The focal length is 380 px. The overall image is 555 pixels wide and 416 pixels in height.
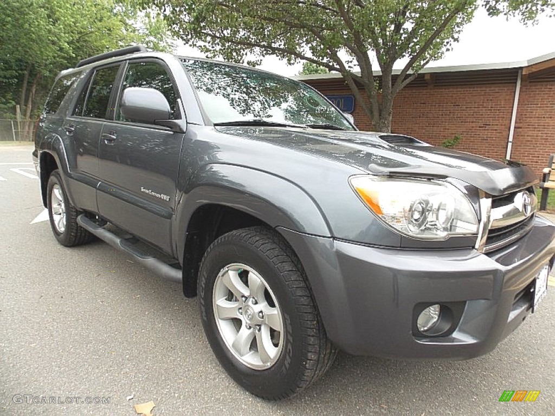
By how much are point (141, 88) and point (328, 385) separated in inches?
78.1

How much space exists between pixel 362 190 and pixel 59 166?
3278 millimetres

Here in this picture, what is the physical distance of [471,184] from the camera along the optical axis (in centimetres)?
153

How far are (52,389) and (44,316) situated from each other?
0.86 m

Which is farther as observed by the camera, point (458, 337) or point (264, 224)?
point (264, 224)

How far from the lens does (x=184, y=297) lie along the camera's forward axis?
2.97m

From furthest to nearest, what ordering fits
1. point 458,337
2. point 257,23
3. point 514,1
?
point 257,23 → point 514,1 → point 458,337

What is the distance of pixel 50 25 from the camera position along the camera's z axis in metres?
19.2

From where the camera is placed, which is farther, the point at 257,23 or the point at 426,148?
the point at 257,23

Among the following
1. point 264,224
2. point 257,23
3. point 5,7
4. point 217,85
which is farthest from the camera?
point 5,7

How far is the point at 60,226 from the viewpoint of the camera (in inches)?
159

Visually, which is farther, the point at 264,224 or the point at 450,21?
the point at 450,21

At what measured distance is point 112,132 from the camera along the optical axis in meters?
2.84

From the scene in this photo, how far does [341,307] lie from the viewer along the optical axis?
1.46m

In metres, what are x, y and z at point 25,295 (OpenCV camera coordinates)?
(-1.93, 0.67, 2.88)

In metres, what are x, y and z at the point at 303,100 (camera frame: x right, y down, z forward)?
(0.21, -0.88, 3.07)

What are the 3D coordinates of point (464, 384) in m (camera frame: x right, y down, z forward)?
(1.00, 0.95, 2.02)

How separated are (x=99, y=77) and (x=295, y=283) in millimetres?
2906

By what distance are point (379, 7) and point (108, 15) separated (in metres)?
22.0

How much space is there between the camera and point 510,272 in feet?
4.81

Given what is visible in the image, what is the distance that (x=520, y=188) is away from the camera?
1.81 m

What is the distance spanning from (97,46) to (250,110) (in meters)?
25.5

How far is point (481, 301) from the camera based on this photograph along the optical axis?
4.67ft
